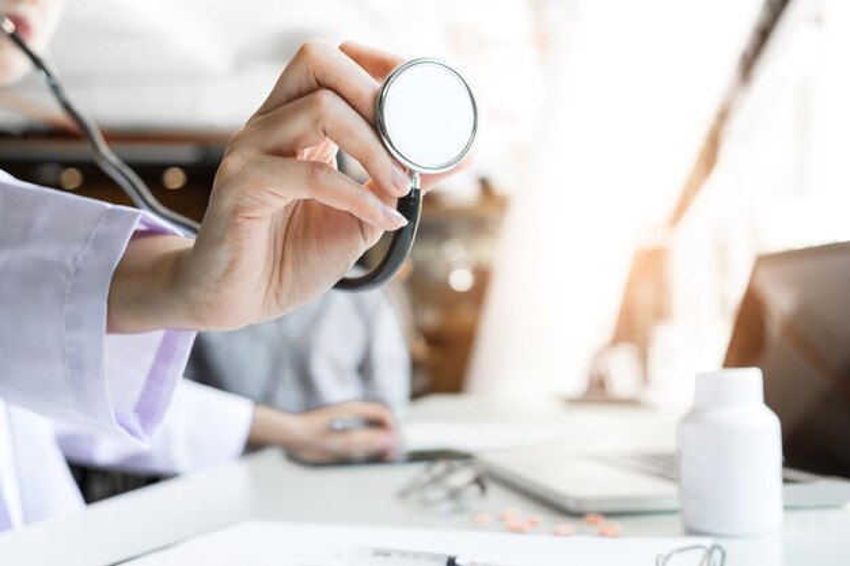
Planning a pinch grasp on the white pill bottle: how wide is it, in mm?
60 mm
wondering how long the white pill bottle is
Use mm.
98 mm
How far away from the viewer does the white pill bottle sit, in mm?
708 mm
